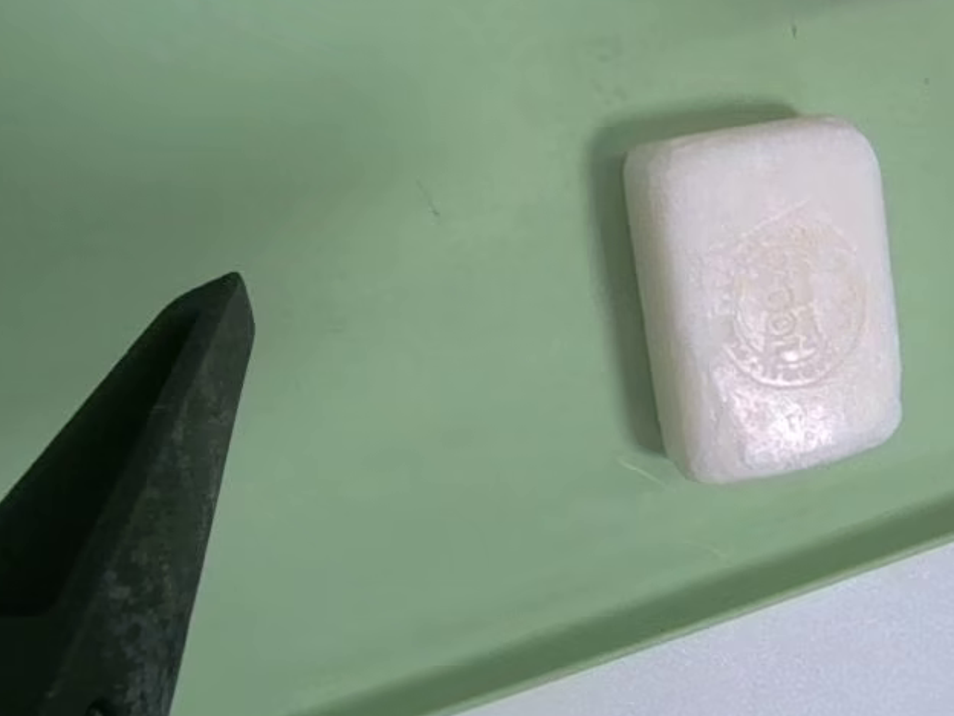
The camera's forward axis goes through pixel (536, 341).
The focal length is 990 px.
<question>how far is the pale soap bar from the camera along each axis (x right, y up, z backward)? give three numbers in m.</question>
<answer>(0.051, 0.034, -0.235)</answer>
